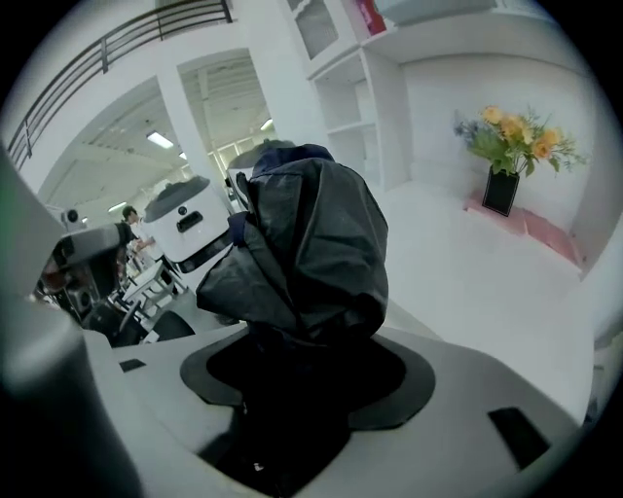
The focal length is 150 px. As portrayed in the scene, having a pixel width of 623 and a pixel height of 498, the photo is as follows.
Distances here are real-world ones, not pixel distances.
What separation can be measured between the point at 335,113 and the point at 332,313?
79.8 centimetres

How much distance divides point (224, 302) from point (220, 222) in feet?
3.229

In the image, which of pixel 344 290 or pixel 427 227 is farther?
pixel 427 227

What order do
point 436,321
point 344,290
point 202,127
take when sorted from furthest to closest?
1. point 202,127
2. point 436,321
3. point 344,290

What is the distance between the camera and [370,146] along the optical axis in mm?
656

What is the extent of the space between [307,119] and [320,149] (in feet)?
3.905

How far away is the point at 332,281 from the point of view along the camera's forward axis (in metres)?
0.068

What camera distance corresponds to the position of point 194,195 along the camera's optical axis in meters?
0.706

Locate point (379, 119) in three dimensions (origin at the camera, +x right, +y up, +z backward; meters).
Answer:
(0.219, 0.411, -0.355)

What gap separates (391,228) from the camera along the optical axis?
1.090ft

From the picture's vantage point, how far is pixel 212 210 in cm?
81.2

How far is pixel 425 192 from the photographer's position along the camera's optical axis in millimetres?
436

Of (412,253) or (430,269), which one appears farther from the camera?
(412,253)

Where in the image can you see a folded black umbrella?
[305, 243]

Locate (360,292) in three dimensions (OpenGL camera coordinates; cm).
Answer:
(2.4, -2.2, -6.8)

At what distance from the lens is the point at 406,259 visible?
25.1 centimetres

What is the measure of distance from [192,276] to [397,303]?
112.5 centimetres

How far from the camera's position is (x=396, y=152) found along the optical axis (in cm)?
44.9
